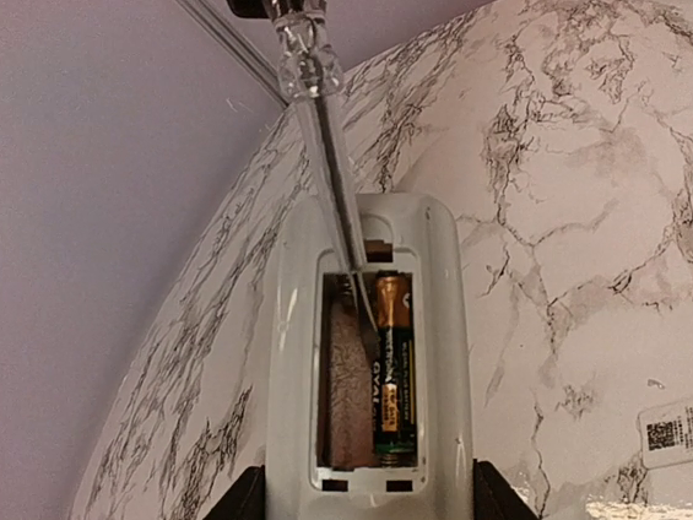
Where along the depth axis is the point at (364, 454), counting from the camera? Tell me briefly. Estimated at 0.085 metres.
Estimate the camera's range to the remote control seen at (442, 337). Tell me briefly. 0.093 metres.
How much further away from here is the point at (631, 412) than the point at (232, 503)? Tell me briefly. 0.057 metres behind.
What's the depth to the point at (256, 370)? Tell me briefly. Roughly 0.314 metres from the viewpoint.
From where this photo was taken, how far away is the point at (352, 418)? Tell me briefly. It's roughly 0.089 metres from the lens.
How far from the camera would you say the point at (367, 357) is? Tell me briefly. 0.095 metres or so.
